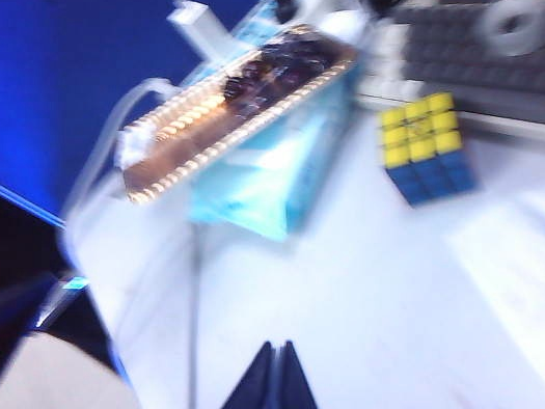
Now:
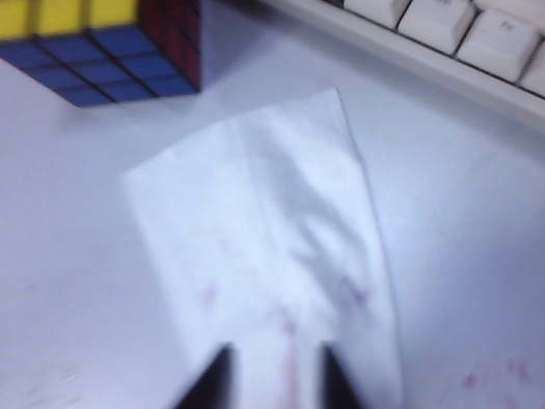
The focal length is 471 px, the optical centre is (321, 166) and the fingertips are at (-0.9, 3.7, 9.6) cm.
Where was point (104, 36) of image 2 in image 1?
[443, 157]
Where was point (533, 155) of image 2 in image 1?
out of view
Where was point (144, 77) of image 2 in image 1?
[454, 180]
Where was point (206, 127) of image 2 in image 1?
[493, 208]
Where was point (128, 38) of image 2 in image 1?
[454, 157]
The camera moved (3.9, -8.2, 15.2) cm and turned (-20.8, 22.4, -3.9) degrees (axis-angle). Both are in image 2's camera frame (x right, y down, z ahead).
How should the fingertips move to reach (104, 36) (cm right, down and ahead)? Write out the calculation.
In image 1: (443, 157)
Lens distortion: small
Corrected for the turn = (443, 157) rotated by (20.8, -22.4, 3.9) degrees = (262, -20)
Shift in x = 262 - 104 = 158 px
Pixels from centre = 262 - 321 = -59 px
Depth = (focal length * move right - pixels from centre * move ahead) / shift = (471 * 3.9 - (-59) * 15.2) / 158 = (1836.9 - (-896.8)) / 158 = 2733.7 / 158 = 17.3 cm
Right of the camera = (x - centre x) * depth / focal length = (104 - 321) * 17.3 / 471 = -8.0 cm
Down from the camera = (y - centre y) * depth / focal length = (36 - 166) * 17.3 / 471 = -4.8 cm
Offset = (right, down, depth) - fingertips = (-8.0, -4.8, 17.3) - (-0.9, 3.7, 9.6) = (-7.1, -8.5, 7.7) cm
Between the fingers? no
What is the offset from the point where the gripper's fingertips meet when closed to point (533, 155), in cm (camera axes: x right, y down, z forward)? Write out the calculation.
In image 1: out of view, so can't triangulate
Depth by eye ~ 19.2 cm
Right of the camera = (x - centre x) * depth / focal length = (533 - 321) * 19.2 / 471 = 8.6 cm
Down from the camera = (y - centre y) * depth / focal length = (155 - 166) * 19.2 / 471 = -0.4 cm
Offset = (right, down, depth) - fingertips = (8.6, -0.4, 19.2) - (-0.9, 3.7, 9.6) = (9.5, -4.1, 9.6) cm
Between the fingers? no
